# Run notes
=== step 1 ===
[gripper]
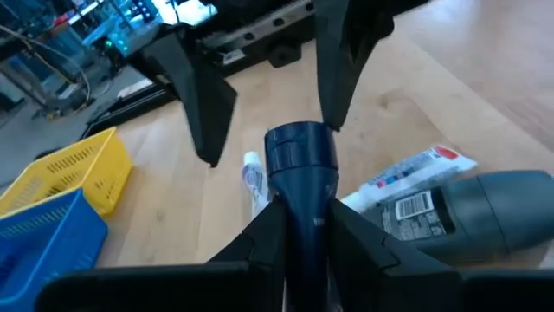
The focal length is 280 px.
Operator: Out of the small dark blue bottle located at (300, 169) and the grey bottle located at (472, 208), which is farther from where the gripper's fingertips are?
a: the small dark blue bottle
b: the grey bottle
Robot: b
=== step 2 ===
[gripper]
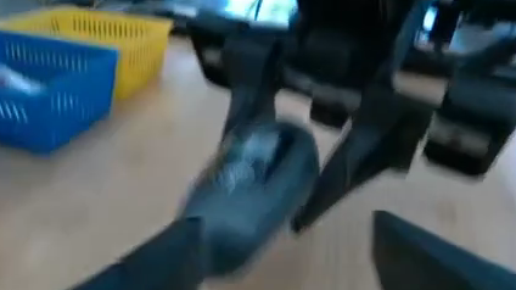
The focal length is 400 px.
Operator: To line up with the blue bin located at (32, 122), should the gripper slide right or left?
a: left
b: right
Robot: a
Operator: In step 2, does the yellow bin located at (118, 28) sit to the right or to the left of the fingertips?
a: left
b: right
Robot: a
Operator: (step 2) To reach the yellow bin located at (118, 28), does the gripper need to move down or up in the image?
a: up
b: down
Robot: a
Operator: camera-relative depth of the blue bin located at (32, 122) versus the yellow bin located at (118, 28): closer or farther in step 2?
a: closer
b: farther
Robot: a
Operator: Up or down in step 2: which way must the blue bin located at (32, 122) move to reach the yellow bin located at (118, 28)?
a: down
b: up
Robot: b
